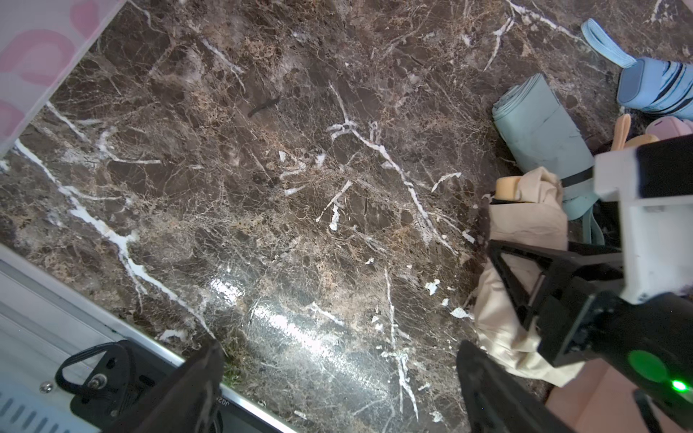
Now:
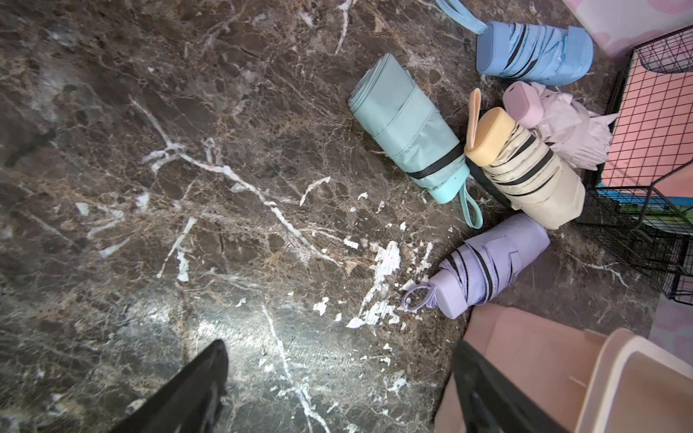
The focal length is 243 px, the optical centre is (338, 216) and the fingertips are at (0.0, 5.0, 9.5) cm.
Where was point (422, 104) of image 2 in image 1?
[564, 122]
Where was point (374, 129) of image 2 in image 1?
[513, 137]
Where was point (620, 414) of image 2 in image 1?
out of view
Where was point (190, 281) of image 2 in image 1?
[337, 231]
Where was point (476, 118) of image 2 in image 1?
[622, 143]
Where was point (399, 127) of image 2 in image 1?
[539, 139]
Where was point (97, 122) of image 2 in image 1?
[305, 96]
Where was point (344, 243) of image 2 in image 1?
[462, 235]
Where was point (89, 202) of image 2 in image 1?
[287, 152]
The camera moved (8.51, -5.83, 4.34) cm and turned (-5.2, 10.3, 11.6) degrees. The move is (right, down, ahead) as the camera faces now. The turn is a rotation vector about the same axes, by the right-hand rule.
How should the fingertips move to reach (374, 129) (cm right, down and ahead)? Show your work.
Same point in image 1: (513, 137)
Lens distortion: small
Without the rotation = (513, 137) rotated by (5.2, -10.3, -11.6) degrees = (439, 93)
Parallax in x = 439 - 374 = 65 px
Pixels from centre = 439 - 338 = 101 px
Depth = (focal length * move right - pixels from centre * move ahead) / parallax = (243 * 8.51 - 101 * 4.34) / 65 = (2067.93 - 438.34) / 65 = 1629.59 / 65 = 25.1 cm
Right of the camera ~ 3.7 cm
Down from the camera ~ -8.4 cm
Offset = (right, down, depth) - fingertips = (3.7, -8.4, 25.1) - (0.0, 5.0, 9.5) = (3.7, -13.4, 15.6) cm
Is that point where the fingertips would close? no
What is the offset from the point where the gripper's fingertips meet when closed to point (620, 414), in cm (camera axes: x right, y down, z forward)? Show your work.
Same point in image 1: out of view, so can't triangulate
Depth by eye ~ 17.6 cm
Right of the camera ~ 20.6 cm
Down from the camera ~ 13.5 cm
Offset = (right, down, depth) - fingertips = (20.6, 13.5, 17.6) - (0.0, 5.0, 9.5) = (20.6, 8.5, 8.1) cm
Is that point where the fingertips would close? no
